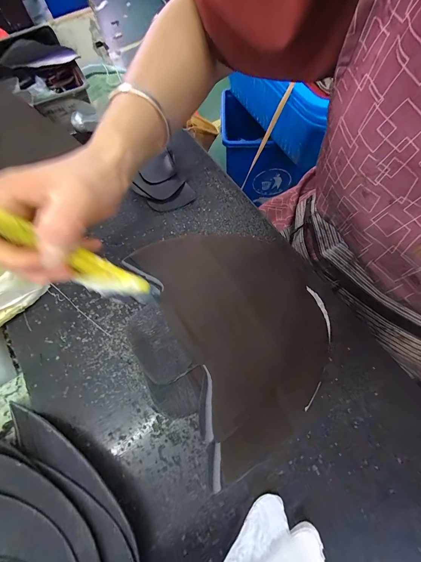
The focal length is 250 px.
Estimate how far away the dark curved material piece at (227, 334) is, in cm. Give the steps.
Edge pixels: (156, 242), (246, 473)
Real size ≈ 24.7 cm
Size in pixels = √((246 − 156)² + (473 − 242)²) = 248 px
Distance = focal length × real size / size in pixels = 250 × 24.7 / 248 = 24.9 cm
